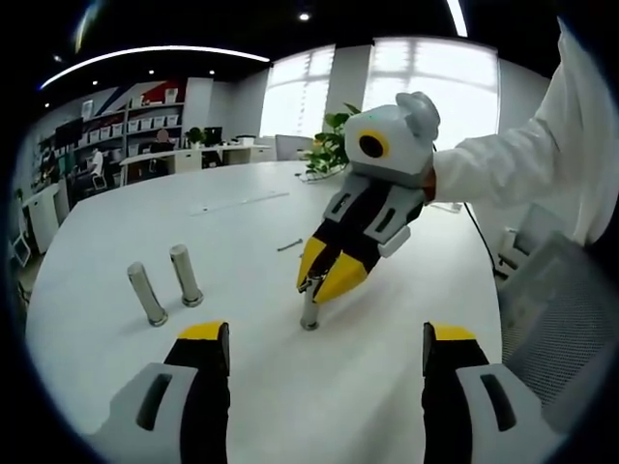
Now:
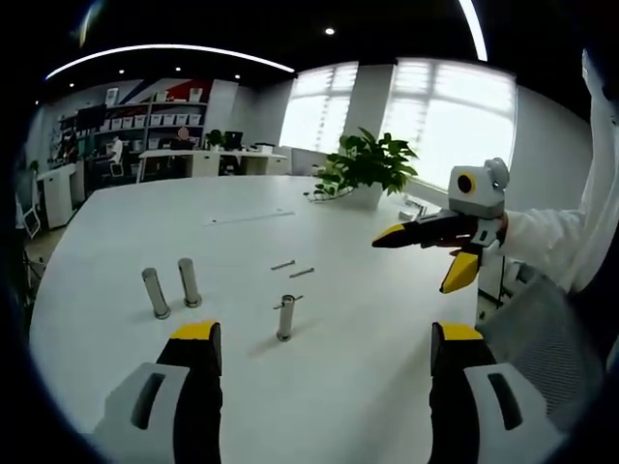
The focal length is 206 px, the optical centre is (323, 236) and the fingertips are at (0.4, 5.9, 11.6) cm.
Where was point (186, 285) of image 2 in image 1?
[182, 280]
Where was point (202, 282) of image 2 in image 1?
[200, 274]
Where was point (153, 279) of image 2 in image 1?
[141, 277]
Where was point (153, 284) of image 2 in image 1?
[142, 284]
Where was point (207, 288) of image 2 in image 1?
[207, 279]
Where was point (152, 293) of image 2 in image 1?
[142, 295]
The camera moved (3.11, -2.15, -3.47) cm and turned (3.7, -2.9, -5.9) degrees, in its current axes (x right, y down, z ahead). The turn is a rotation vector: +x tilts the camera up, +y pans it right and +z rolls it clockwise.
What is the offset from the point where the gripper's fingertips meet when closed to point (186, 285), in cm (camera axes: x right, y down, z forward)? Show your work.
Match in image 1: (182, 280)
Lens distortion: too large to triangulate
Depth by eye ~ 20.8 cm
Right of the camera ~ -17.0 cm
Down from the camera ~ 6.1 cm
Offset = (right, down, depth) - fingertips = (-17.0, 6.1, 20.8) - (0.4, 5.9, 11.6) = (-17.4, 0.2, 9.2) cm
Would the fingertips close on that exact spot? no
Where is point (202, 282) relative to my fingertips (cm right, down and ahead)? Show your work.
Match in image 1: (200, 274)
Lens distortion: too large to triangulate
Depth by eye ~ 26.7 cm
Right of the camera ~ -18.3 cm
Down from the camera ~ 7.1 cm
Offset = (right, down, depth) - fingertips = (-18.3, 7.1, 26.7) - (0.4, 5.9, 11.6) = (-18.7, 1.2, 15.1) cm
Would the fingertips close on that exact spot? no
